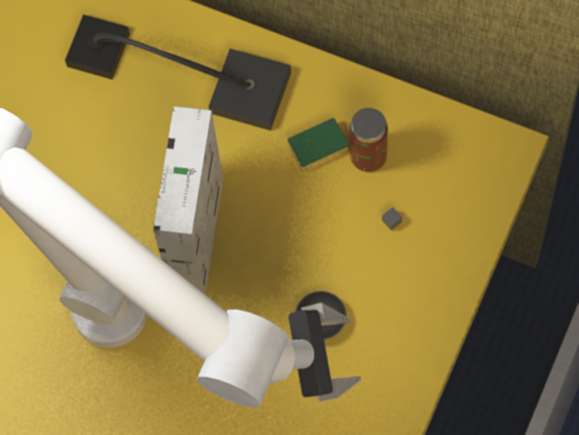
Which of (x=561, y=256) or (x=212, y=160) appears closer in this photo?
(x=212, y=160)

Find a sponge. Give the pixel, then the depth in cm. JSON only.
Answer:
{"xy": [317, 145], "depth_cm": 333.1}

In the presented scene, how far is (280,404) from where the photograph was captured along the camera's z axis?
3203 millimetres

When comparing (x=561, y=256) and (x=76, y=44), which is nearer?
(x=76, y=44)

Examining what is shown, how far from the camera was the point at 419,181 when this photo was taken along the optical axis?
333.3 cm

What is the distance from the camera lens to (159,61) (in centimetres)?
343.0

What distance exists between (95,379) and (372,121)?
60.5cm

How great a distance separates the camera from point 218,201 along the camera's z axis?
3.316 meters

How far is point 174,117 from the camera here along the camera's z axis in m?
3.092

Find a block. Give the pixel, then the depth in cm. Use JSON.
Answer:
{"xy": [392, 218], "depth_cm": 328.5}

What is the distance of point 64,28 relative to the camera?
345.9cm

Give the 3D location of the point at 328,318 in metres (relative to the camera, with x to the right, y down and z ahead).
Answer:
(0.056, 0.144, 2.867)

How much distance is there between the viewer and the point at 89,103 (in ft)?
11.173

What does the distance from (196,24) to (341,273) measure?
1.691ft

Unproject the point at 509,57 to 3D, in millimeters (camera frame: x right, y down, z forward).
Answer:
(372, -269, 3399)

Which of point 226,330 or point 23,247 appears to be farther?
point 23,247

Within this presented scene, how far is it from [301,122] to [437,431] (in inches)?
38.74

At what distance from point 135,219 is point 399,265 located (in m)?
0.442

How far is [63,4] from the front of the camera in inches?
136.82
